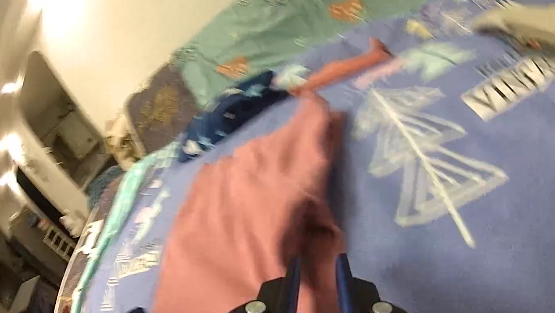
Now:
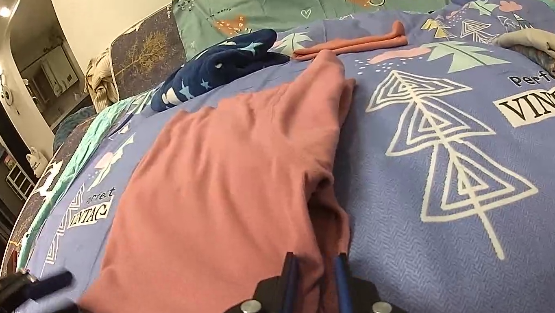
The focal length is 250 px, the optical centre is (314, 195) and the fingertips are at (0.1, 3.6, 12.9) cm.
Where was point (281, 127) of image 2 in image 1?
[283, 166]
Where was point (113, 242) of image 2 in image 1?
[163, 285]
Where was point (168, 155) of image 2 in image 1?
[199, 204]
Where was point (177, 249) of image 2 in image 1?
[217, 286]
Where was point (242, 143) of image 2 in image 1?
[255, 185]
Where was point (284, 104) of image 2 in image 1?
[283, 146]
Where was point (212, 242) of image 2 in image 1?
[242, 276]
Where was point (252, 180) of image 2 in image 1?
[266, 216]
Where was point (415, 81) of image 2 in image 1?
[391, 96]
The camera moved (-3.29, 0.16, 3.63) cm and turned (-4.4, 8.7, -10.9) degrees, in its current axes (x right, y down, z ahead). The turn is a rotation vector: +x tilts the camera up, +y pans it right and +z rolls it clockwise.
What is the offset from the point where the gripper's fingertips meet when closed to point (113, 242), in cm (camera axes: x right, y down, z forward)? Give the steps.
In image 1: (163, 285)
Lens distortion: too large to triangulate
Depth by eye ~ 16.1 cm
Right of the camera ~ -17.5 cm
Down from the camera ~ 4.1 cm
From the fingertips = (right, down, depth) - fingertips = (-17.5, 4.1, 16.1) - (0.1, 3.6, 12.9) = (-17.6, 0.5, 3.2) cm
Would the fingertips close on that exact spot? no
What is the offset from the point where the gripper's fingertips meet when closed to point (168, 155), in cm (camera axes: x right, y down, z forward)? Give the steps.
In image 1: (199, 204)
Lens distortion: too large to triangulate
Depth by eye ~ 21.5 cm
Right of the camera ~ -14.6 cm
Down from the camera ~ -3.9 cm
From the fingertips = (right, down, depth) - fingertips = (-14.6, -3.9, 21.5) - (0.1, 3.6, 12.9) = (-14.7, -7.5, 8.6) cm
Would the fingertips close on that exact spot? no
